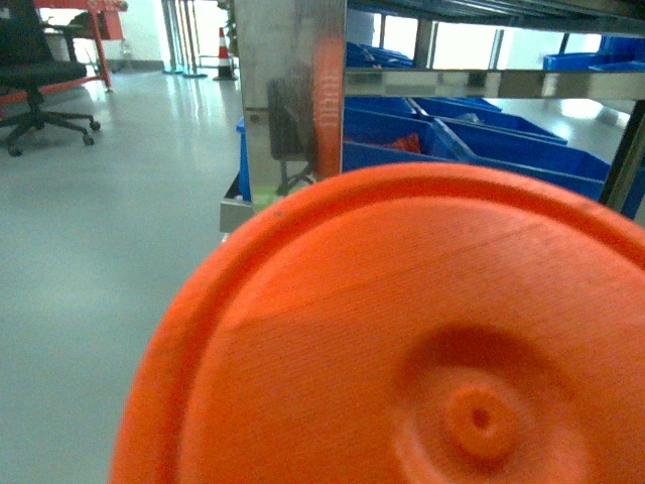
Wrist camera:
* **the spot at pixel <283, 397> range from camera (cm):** 7.1
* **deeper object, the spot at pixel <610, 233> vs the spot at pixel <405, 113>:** spot at pixel <405, 113>
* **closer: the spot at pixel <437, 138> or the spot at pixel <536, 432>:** spot at pixel <536, 432>
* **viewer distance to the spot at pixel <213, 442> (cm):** 6.9
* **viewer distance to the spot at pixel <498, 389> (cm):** 7.5
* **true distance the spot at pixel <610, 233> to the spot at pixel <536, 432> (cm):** 4.7
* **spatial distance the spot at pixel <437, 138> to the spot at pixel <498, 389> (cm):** 101.6
